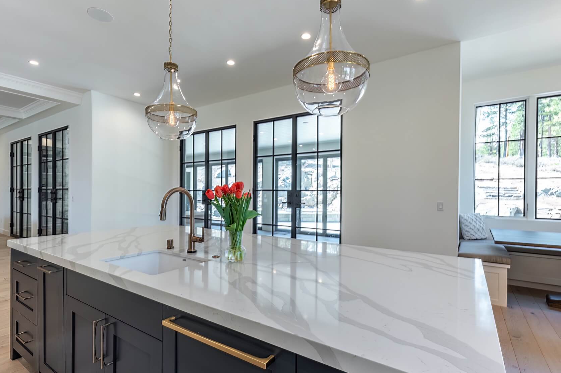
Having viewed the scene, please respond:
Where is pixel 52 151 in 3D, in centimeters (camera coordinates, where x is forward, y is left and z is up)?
(585, 461, 70)

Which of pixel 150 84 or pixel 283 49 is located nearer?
pixel 283 49

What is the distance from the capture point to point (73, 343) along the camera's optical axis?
1423 mm

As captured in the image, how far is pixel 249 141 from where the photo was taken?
199 inches

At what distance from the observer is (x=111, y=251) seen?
1.59 metres

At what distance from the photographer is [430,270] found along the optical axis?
4.43ft

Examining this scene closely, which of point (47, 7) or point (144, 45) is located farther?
point (144, 45)

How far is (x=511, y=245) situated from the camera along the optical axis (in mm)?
3438

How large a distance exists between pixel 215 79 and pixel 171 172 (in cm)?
252

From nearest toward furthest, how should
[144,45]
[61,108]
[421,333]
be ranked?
[421,333] → [144,45] → [61,108]

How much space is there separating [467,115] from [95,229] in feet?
20.6

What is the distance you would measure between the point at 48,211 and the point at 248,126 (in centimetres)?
453

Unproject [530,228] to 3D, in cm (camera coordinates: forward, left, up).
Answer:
(456, -358, -61)

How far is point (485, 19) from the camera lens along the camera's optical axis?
2987 mm

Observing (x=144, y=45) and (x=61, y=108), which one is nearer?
(x=144, y=45)

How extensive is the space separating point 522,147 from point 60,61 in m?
6.52

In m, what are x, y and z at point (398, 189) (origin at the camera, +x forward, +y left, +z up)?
(3.74, -1.41, -0.04)

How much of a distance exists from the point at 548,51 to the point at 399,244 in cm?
303

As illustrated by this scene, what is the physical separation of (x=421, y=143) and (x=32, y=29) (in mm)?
4327

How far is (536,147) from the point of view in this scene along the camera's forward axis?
4.61 m

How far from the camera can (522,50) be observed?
3.88m

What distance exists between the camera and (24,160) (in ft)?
22.5

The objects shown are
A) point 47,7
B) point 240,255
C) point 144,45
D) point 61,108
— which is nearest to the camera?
point 240,255
